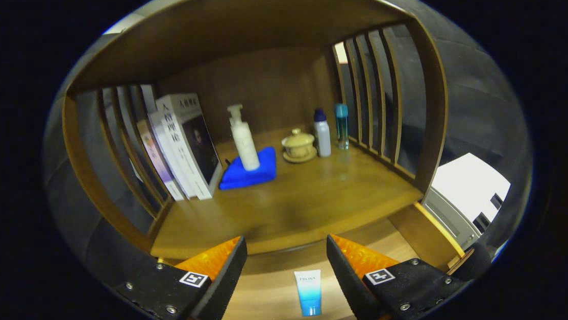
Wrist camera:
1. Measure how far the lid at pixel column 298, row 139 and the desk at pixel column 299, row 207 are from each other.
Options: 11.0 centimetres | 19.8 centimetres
19.8 centimetres
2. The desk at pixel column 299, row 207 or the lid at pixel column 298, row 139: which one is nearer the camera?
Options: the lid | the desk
the desk
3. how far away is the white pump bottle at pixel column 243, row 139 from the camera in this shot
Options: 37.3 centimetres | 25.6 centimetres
37.3 centimetres
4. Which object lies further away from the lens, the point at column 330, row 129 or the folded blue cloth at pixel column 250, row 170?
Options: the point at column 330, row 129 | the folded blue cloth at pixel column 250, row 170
the point at column 330, row 129
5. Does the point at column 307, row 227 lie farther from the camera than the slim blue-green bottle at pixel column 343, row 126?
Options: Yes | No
No
